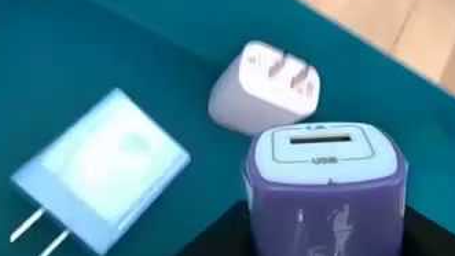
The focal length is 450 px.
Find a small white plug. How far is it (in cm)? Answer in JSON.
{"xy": [265, 90], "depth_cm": 20.5}
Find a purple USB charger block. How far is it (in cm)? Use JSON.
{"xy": [326, 214], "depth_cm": 7.8}
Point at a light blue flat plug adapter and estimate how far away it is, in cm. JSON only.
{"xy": [101, 169], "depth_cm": 17.9}
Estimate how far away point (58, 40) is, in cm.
21.3
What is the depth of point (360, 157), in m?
0.085
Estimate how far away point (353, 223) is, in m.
0.079
